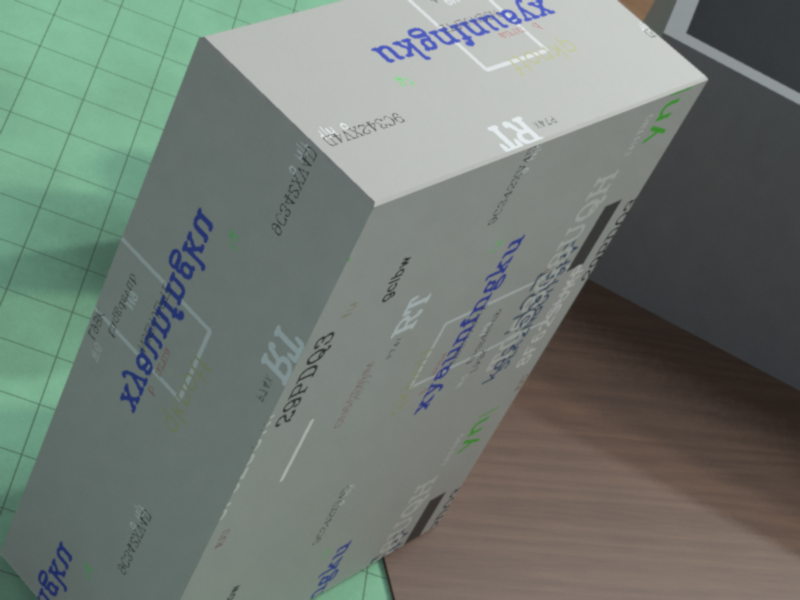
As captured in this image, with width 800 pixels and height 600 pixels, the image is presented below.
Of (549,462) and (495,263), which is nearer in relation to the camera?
(495,263)

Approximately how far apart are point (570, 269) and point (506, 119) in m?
0.099

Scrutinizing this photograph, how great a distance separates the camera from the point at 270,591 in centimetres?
59.4

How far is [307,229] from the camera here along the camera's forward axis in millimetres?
463

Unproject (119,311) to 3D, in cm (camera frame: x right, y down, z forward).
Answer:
(-7.6, 0.3, 52.0)

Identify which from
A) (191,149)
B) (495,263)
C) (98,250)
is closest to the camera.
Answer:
(191,149)

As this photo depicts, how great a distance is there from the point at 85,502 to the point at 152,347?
6.7 centimetres

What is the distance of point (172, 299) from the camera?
50.4 cm

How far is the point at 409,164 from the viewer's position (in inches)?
18.19

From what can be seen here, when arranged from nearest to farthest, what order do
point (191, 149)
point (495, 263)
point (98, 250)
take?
point (191, 149), point (495, 263), point (98, 250)

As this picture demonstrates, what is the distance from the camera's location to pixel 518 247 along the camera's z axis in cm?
53.5

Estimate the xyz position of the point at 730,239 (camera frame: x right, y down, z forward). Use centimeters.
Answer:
(13.6, -2.5, 78.6)

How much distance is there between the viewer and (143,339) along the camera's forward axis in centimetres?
51.7

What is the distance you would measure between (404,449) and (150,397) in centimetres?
9.8

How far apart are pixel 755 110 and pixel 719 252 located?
6.9cm

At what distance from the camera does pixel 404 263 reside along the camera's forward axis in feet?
1.586

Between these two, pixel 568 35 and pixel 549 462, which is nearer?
pixel 568 35

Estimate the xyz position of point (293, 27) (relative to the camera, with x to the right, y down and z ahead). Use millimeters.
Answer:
(-27, -69, 486)

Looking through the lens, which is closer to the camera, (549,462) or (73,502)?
(73,502)

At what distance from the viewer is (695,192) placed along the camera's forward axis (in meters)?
0.779

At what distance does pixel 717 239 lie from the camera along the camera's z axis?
2.585 feet

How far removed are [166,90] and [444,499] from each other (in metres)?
0.242

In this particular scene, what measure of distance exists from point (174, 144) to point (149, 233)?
29 millimetres
